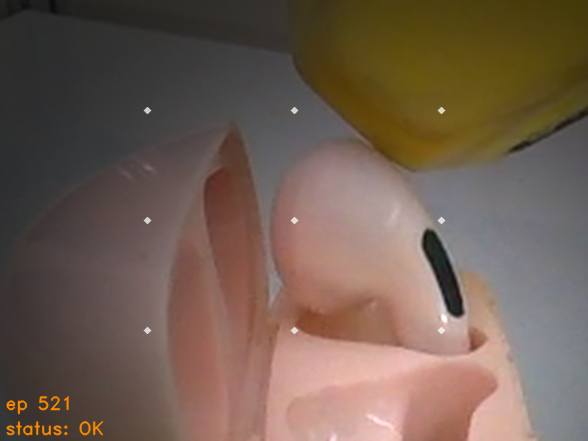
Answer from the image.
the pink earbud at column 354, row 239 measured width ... 1.2 cm
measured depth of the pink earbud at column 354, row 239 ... 7.9 cm
